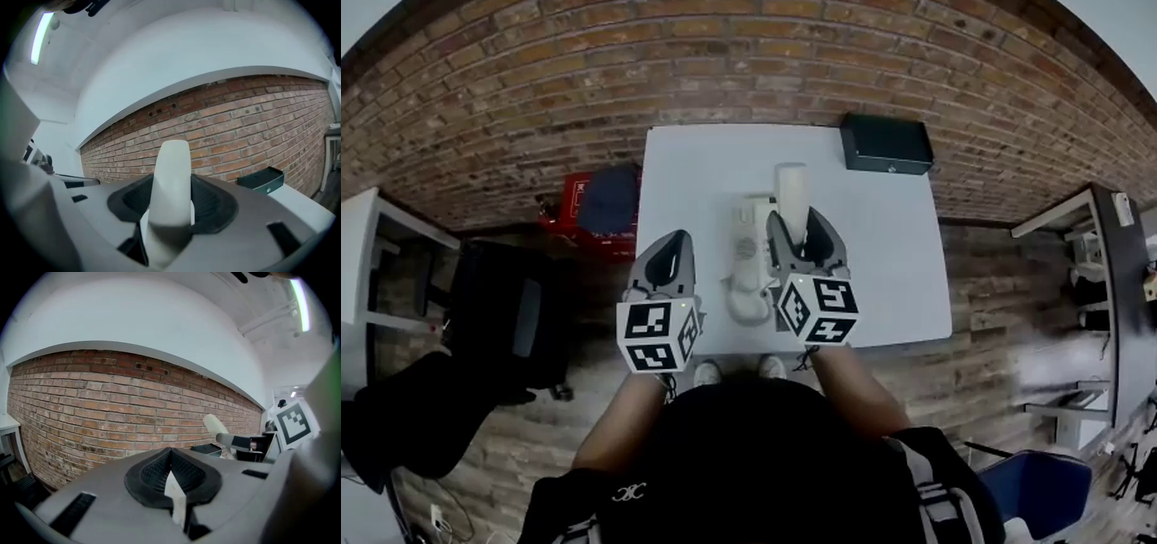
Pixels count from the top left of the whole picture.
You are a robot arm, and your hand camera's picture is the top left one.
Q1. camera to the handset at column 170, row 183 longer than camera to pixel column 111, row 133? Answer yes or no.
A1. no

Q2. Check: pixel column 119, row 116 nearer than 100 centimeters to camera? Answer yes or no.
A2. yes

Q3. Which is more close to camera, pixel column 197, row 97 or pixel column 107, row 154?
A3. Pixel column 197, row 97 is closer.

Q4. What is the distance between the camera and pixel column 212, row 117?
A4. Approximately 45.8 centimeters.

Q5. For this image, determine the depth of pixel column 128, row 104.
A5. The camera is 50.6 centimeters from pixel column 128, row 104.

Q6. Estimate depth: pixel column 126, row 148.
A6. Roughly 68.7 centimeters.

